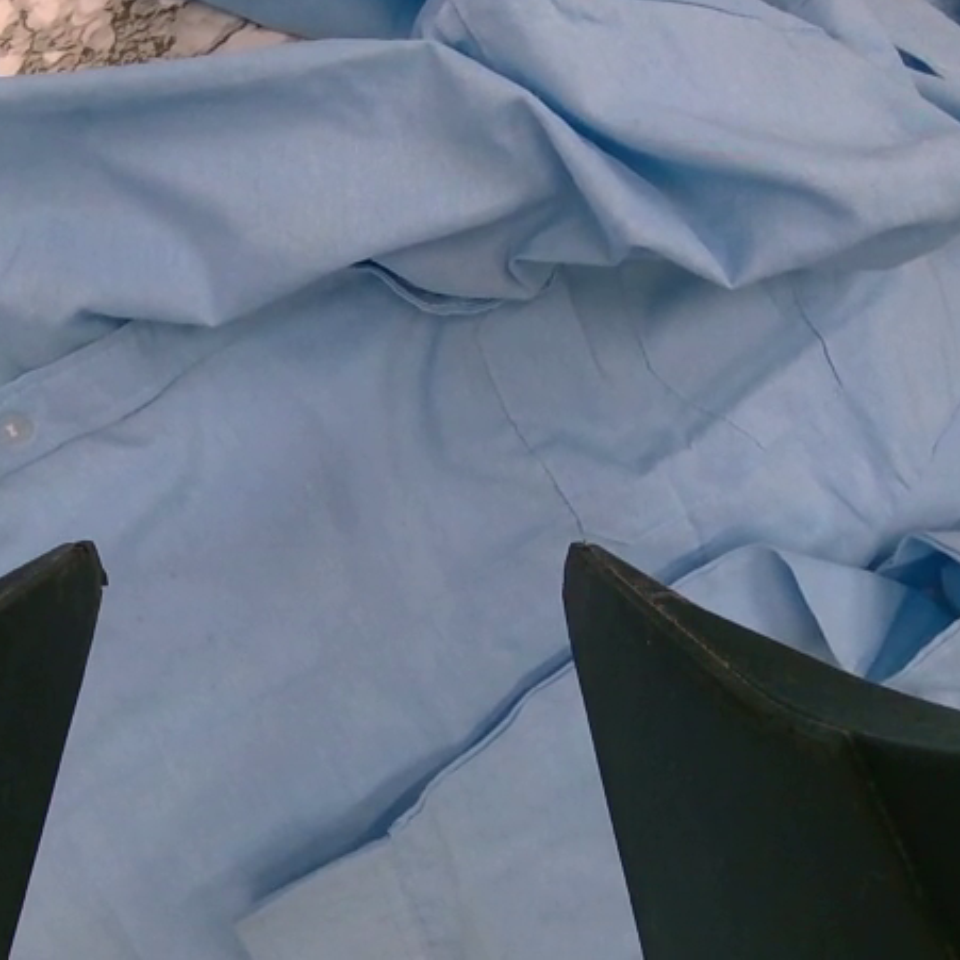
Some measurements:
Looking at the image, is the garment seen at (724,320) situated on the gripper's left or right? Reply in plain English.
For alignment with the garment seen at (724,320), the direction of travel is right.
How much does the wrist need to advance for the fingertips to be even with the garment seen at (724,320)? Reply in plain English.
Measured along the approach axis, the fingertips are short of the garment seen at (724,320) by 172 millimetres.
